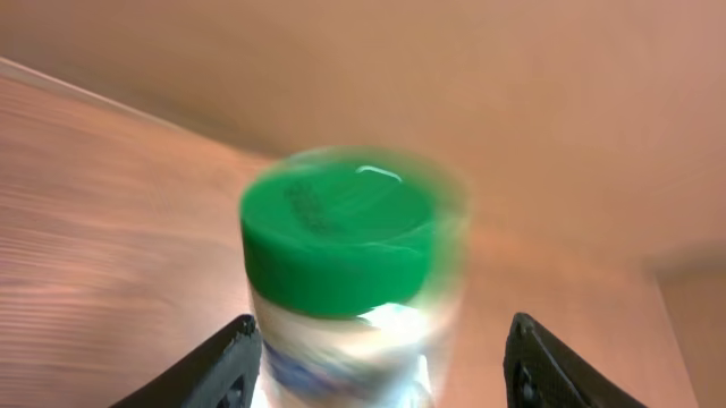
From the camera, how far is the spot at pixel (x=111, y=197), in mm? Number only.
489
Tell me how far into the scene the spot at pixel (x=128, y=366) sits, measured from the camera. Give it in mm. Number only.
423
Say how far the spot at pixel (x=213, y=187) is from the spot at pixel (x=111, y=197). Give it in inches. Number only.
5
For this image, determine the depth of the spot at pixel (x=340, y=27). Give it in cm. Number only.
41
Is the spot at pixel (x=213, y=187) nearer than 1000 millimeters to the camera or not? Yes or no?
yes
